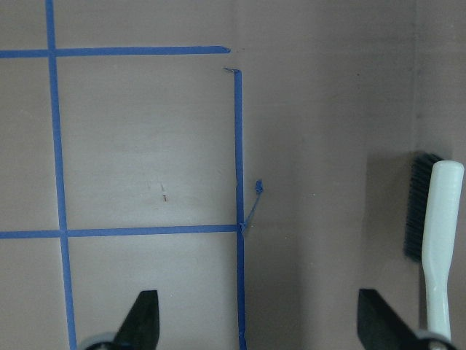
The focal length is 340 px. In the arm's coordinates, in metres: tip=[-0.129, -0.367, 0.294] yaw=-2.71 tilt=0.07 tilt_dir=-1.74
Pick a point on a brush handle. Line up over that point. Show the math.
Brush handle: pixel (447, 171)
Spot straight below the gripper: (236, 206)
Gap right in the image ≈ 0.253 m
Gap up in the image ≈ 0.045 m
Image right, in the arm's axes = (cos(yaw), sin(yaw)) = (cos(-2.71), sin(-2.71)) = (-0.908, -0.418)
Image up, in the arm's axes = (-sin(yaw), cos(yaw)) = (0.418, -0.908)
Move = gap right × image right + gap up × image up = 0.253 × (-0.908, -0.418) + 0.045 × (0.418, -0.908) = (-0.211, -0.147) m
Goal = tip + move = (-0.129, -0.367) + (-0.211, -0.147) = (-0.340, -0.514) m
Distance to move = √((-0.211)² + (-0.147)²) = 0.257 m
Already lined up (within 0.02 m)? 0.257 ≥ 0.02, so no
